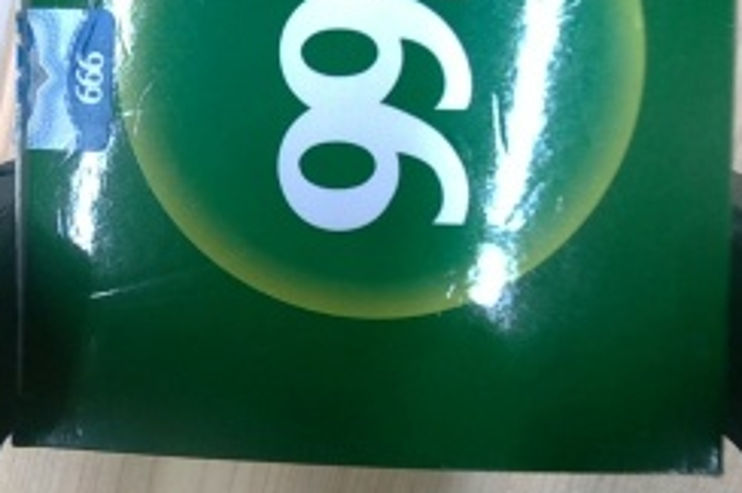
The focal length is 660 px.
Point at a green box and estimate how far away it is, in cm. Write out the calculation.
Position in the image: (375, 38)
Edges: (21, 149), (727, 154)
Size in the image = sqrt((727 - 21)^2 + (154 - 149)^2) = 706 px
Physical size ≈ 7.8 cm
Depth = focal length * physical size / size in the image = 660 * 7.8 / 706 = 7.3 cm
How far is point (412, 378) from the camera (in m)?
0.073
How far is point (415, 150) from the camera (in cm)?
7.1
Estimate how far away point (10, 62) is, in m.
0.148
